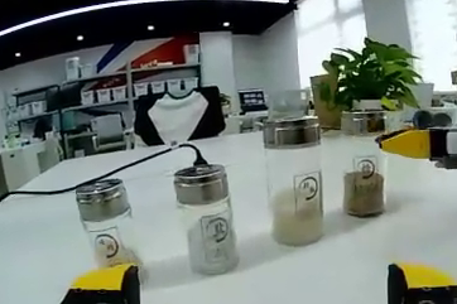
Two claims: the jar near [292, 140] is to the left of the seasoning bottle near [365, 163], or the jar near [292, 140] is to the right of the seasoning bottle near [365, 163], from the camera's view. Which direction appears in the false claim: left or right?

right

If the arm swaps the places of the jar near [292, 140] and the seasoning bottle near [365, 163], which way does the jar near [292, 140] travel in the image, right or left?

right

